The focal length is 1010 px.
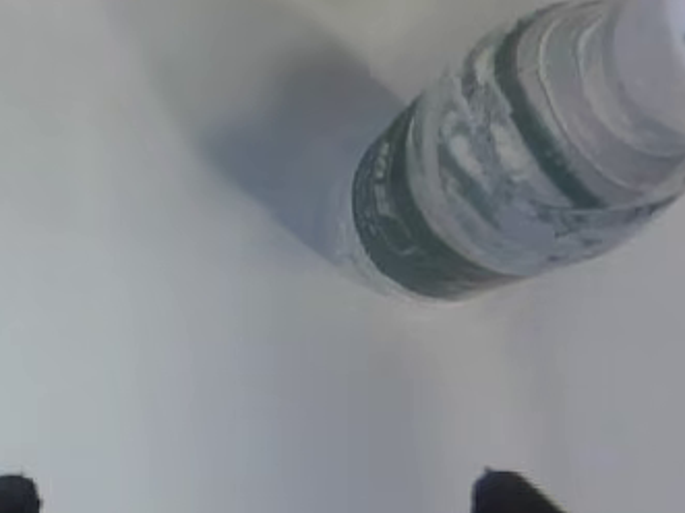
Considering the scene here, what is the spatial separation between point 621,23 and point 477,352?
16.8cm

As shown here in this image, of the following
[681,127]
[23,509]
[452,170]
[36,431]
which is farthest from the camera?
[36,431]

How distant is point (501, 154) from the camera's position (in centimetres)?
22.3

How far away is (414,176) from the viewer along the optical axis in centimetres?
25.4

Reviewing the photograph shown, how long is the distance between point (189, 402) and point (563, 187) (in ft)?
0.475

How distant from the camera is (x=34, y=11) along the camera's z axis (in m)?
0.318

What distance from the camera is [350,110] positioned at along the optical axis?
1.118 feet

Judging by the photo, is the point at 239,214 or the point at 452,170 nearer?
the point at 452,170

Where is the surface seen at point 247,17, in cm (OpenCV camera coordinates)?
(-3.1, -7.9, 33.6)

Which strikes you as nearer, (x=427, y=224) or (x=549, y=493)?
(x=427, y=224)

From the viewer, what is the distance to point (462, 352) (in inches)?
13.32

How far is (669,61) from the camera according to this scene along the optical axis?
0.178 metres

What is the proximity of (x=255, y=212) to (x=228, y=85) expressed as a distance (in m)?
0.043

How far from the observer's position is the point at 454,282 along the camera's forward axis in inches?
11.16

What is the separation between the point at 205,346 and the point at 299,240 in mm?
46

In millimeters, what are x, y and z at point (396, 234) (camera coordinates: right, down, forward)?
(14, -6, 278)

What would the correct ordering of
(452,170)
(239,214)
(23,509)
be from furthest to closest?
(239,214) > (452,170) > (23,509)

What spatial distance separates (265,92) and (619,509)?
17.9 centimetres

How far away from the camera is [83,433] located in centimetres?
30.2

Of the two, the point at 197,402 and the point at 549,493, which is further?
the point at 549,493

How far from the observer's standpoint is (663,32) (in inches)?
7.00

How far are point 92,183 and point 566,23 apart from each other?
163mm

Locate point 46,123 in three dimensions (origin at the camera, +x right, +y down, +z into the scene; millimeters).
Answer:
(-93, -42, 313)
